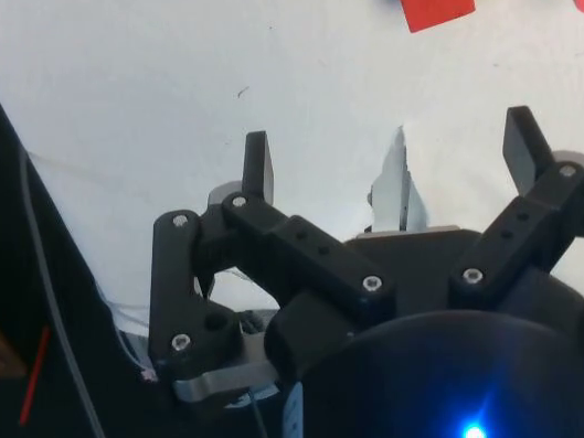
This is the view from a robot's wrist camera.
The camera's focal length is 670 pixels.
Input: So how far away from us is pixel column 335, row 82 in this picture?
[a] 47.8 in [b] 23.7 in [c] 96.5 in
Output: b
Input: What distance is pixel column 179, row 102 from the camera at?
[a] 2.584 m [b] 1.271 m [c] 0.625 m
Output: c
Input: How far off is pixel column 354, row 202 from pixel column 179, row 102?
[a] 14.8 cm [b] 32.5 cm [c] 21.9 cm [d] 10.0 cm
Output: c
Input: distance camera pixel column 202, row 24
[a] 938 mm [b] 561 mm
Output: b
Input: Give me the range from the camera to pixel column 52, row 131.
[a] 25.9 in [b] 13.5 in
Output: a
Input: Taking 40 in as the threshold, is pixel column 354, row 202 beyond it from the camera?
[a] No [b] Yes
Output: a
